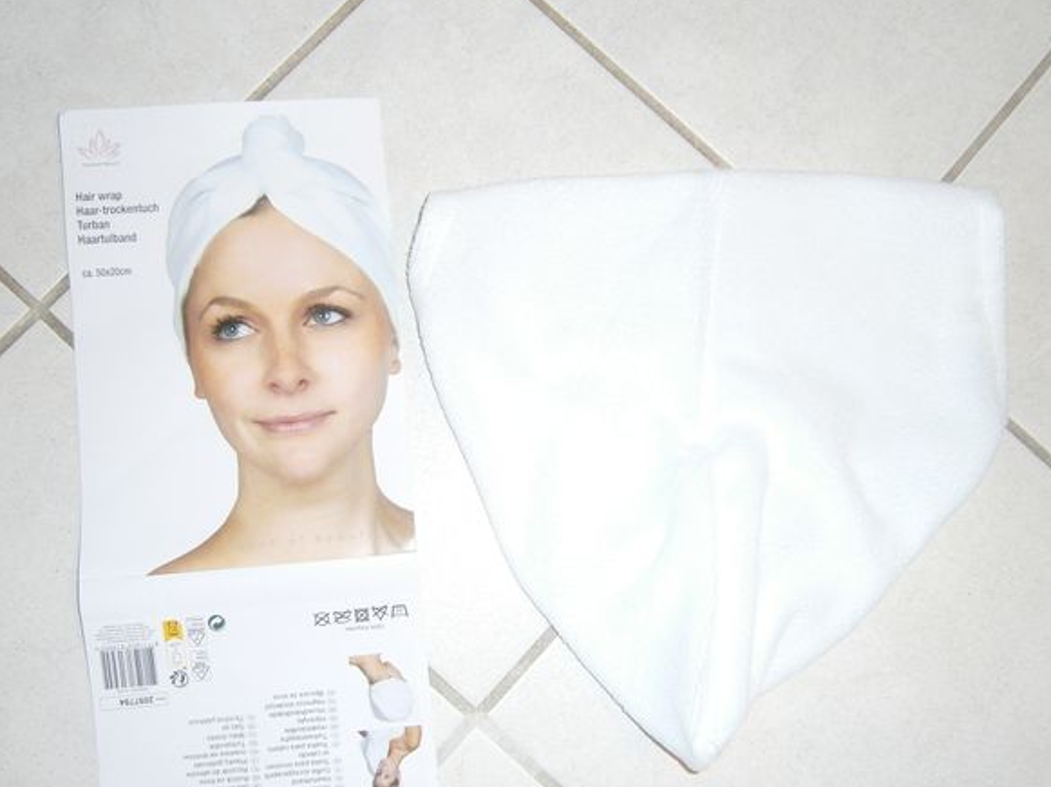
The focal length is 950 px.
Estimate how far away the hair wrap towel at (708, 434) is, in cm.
51.1
